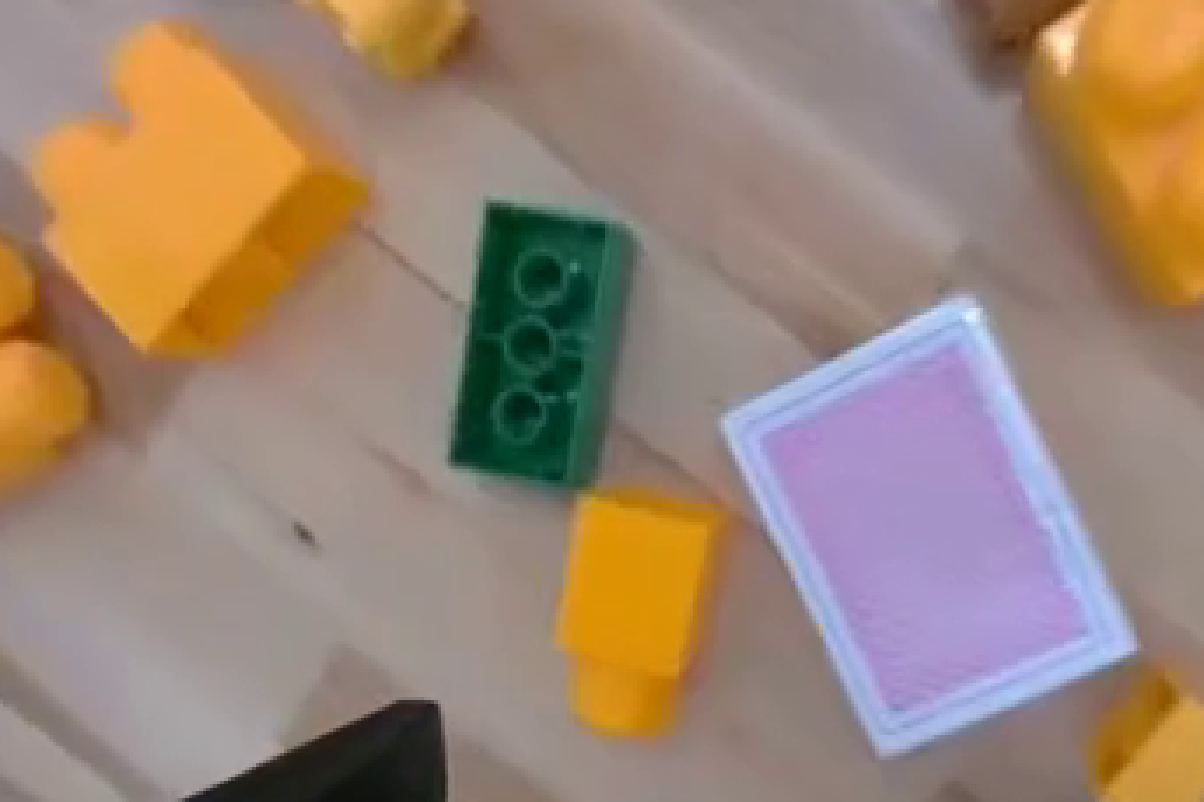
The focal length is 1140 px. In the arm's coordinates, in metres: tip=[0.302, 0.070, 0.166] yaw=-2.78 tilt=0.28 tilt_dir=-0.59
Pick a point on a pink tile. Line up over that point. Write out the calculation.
Pink tile: at (932, 520)
Spot straight below the gripper: (919, 547)
Gap right in the picture ≈ 0.003 m
Gap up in the picture ≈ 0.006 m
Picture right, in the arm's axes = (cos(yaw), sin(yaw)) = (cos(-2.78), sin(-2.78)) = (-0.935, -0.354)
Picture up, in the arm's axes = (-sin(yaw), cos(yaw)) = (0.354, -0.935)
Move = gap right × picture right + gap up × picture up = 0.003 × (-0.935, -0.354) + 0.006 × (0.354, -0.935) = (-0.001, -0.007) m
New position = tip + move = (0.302, 0.070) + (-0.001, -0.007) = (0.301, 0.063) m
Length of the move = √((-0.001)² + (-0.007)²) = 0.007 m
Lined up before the move (within 0.02 m)? 0.007 < 0.02, so yes
